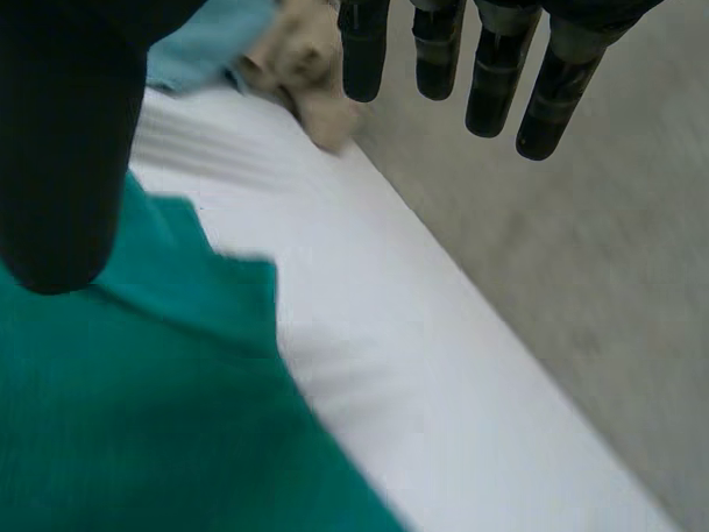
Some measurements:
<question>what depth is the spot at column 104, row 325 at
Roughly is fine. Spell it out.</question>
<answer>twenty-four centimetres</answer>
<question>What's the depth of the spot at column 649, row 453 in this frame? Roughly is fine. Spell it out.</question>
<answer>fifty-seven centimetres</answer>
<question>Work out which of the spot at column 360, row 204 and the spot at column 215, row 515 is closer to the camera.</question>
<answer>the spot at column 215, row 515</answer>
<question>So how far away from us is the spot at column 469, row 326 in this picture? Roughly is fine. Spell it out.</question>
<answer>fifty-seven centimetres</answer>
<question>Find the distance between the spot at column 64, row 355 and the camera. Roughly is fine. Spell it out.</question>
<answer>twenty-one centimetres</answer>
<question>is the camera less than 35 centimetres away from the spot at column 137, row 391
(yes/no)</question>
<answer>yes</answer>
